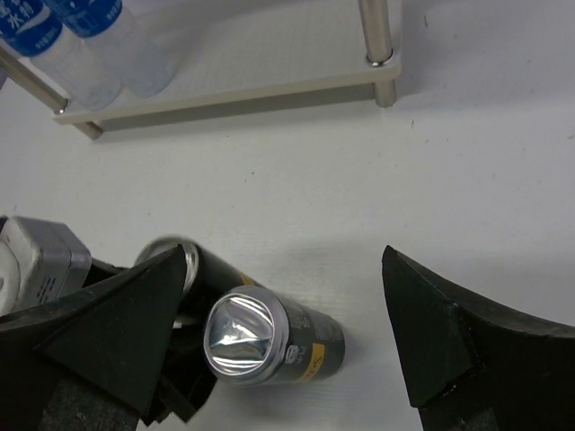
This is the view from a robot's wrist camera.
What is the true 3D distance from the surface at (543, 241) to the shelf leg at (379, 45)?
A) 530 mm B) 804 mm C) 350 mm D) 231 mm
D) 231 mm
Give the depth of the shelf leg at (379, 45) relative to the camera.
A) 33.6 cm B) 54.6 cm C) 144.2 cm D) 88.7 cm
A) 33.6 cm
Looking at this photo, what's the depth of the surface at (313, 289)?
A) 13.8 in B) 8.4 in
A) 13.8 in
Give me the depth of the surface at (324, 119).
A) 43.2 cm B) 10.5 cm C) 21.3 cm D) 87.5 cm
A) 43.2 cm
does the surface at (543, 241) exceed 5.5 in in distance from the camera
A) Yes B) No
A) Yes
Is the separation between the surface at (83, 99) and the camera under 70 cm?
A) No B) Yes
B) Yes
